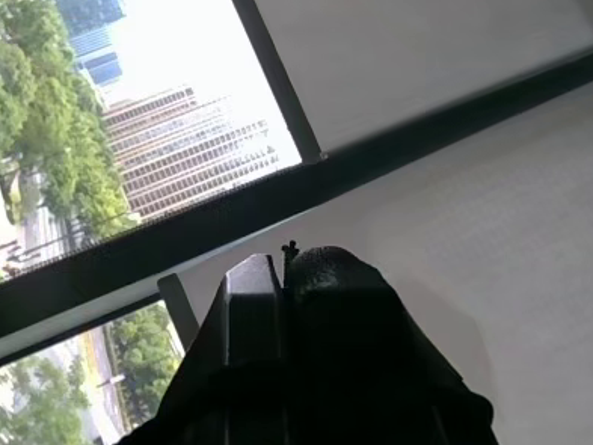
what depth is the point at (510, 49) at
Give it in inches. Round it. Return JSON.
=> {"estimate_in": 32}
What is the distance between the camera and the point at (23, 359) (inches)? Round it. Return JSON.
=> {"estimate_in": 31}
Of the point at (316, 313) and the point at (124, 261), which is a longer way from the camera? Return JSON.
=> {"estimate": "point at (124, 261)"}
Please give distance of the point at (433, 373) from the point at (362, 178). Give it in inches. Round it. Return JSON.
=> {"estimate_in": 26}
